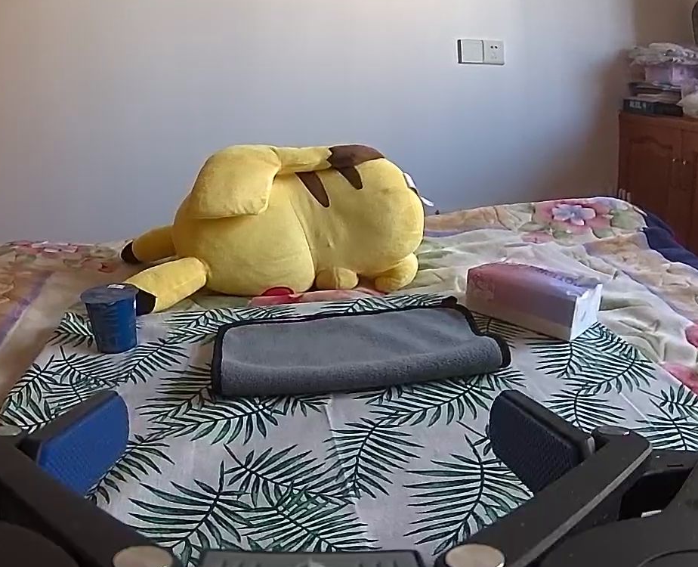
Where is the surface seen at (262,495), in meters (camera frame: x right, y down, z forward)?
(-0.060, 0.153, 0.381)

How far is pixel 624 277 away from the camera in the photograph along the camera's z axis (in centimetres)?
85.7

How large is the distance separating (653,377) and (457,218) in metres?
0.671

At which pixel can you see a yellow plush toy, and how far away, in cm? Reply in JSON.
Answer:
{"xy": [301, 230], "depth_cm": 82.6}

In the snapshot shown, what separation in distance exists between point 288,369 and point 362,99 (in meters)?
1.441

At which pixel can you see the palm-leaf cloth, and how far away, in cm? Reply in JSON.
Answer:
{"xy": [278, 468], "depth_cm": 41.4}

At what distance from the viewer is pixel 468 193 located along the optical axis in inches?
76.37

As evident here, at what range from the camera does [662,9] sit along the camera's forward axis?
70.48 inches

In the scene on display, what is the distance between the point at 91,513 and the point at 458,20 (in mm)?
1958

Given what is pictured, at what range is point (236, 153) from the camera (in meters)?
0.811

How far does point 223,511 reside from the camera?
36.3 cm

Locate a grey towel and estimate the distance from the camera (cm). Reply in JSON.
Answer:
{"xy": [353, 352], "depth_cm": 58.5}

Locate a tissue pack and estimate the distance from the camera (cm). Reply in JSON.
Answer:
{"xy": [535, 299], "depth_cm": 63.6}

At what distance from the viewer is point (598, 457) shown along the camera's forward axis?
0.087 meters

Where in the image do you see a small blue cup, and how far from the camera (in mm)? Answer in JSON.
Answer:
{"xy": [109, 320], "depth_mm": 584}

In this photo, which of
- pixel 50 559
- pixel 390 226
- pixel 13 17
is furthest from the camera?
pixel 13 17

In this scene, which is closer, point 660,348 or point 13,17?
point 660,348

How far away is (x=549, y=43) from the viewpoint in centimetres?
180.2

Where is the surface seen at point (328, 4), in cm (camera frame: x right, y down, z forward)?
(-5.8, -90.7, 167.5)

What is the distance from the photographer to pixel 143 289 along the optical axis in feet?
2.330

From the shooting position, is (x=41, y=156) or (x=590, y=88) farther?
(x=590, y=88)

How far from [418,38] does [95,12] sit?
42.56 inches
